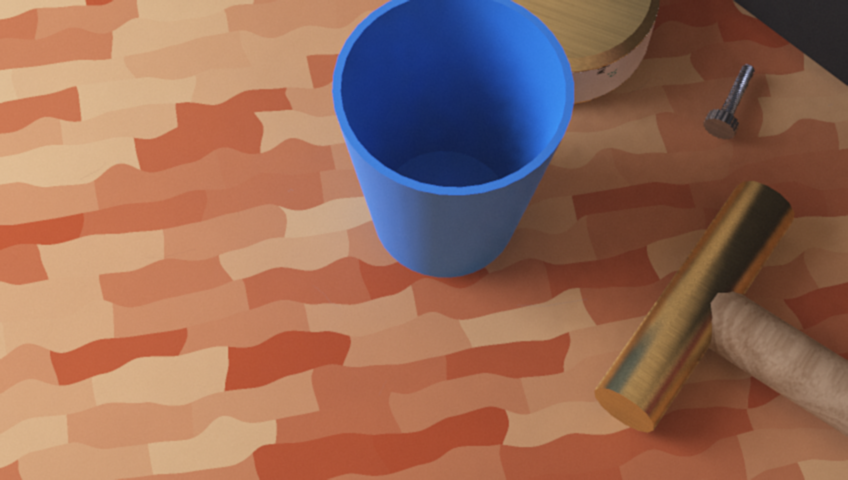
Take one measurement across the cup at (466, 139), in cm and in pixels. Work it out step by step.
Actual size ≈ 7.6 cm
Endpoints: (344, 139), (561, 139)
Apparent size = 561 - 344 = 217 px
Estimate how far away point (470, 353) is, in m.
0.551
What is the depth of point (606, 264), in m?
0.568
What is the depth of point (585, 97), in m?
0.593
